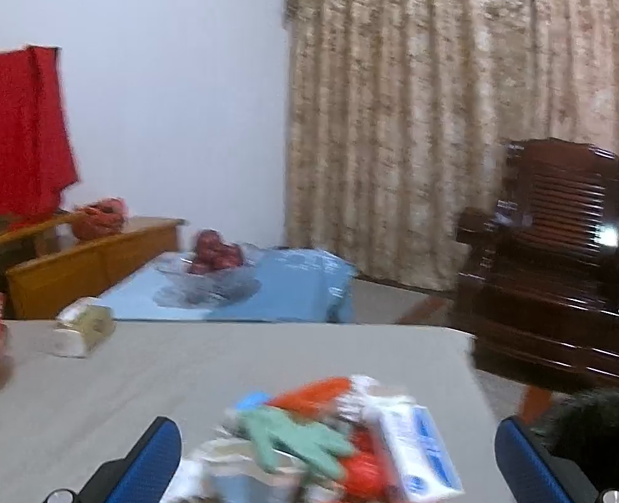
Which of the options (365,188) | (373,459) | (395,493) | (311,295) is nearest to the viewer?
(395,493)

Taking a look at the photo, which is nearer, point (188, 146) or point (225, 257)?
point (225, 257)

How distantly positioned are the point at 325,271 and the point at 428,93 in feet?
5.388

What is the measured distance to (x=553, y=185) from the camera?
5.349 ft

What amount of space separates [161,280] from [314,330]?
1.809 feet

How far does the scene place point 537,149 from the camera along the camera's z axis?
168.0cm

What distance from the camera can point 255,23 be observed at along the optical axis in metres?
2.354

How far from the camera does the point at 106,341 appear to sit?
2.102 feet

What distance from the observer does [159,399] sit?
454 mm

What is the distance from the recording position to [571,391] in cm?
115.3

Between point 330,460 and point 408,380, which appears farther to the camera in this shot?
point 408,380

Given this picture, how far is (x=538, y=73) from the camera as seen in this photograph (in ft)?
5.444

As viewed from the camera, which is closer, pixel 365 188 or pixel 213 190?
pixel 213 190

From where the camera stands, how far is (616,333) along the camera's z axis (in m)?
1.016

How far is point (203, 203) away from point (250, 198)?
40.5 centimetres

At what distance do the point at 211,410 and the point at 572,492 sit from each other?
1.445 feet

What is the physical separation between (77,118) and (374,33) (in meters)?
1.854

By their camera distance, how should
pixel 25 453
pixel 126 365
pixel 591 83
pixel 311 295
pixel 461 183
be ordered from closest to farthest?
pixel 25 453 → pixel 126 365 → pixel 311 295 → pixel 591 83 → pixel 461 183

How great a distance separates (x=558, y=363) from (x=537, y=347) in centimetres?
10.7

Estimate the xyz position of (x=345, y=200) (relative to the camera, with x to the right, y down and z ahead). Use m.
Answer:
(0.239, -0.348, 2.592)

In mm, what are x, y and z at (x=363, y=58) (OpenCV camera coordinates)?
(333, -1310, 2331)

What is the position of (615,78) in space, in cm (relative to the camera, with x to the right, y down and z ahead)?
(158.2, -104.0, 141.6)

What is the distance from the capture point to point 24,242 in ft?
3.808
